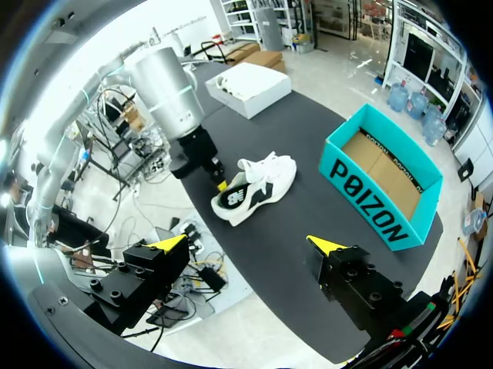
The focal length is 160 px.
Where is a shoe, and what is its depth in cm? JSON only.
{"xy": [264, 181], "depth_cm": 45.2}
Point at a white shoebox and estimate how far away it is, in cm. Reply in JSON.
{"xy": [254, 86], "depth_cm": 66.1}
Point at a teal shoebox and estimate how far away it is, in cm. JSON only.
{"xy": [373, 163], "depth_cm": 46.9}
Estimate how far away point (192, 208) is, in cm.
144.6
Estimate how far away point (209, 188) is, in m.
0.587
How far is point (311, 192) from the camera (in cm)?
49.4
